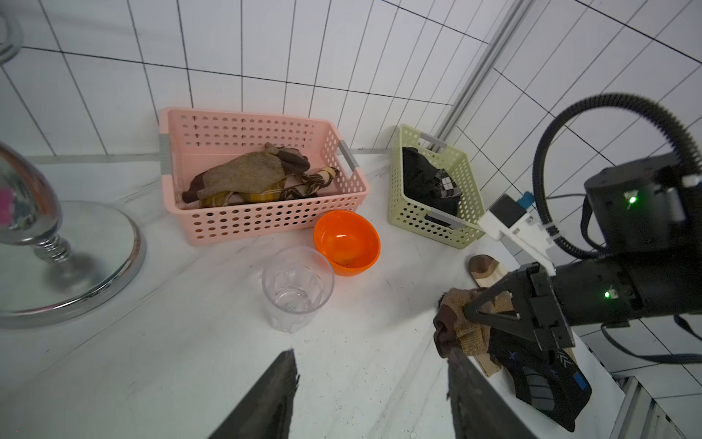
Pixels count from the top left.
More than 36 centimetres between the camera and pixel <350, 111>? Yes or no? Yes
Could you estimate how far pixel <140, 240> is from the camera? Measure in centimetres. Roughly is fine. 32
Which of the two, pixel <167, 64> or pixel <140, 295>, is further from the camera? pixel <167, 64>
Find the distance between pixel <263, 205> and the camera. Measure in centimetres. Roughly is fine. 35
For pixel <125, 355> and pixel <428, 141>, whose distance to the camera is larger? pixel <428, 141>
